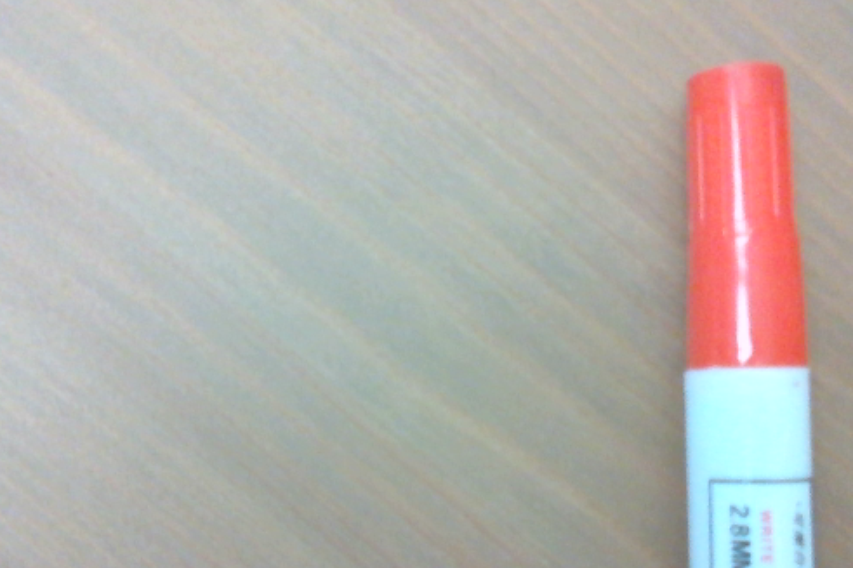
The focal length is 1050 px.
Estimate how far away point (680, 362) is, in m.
0.16
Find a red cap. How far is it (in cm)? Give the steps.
Pixel: (747, 216)
Opposite edges: (745, 63), (747, 365)
Size in pixels = √((747 - 745)² + (365 - 63)²) = 302 px
True size ≈ 4.1 cm
Distance = focal length × true size / size in pixels = 1050 × 4.1 / 302 = 14.3 cm
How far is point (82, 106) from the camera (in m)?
0.15
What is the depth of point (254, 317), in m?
0.15
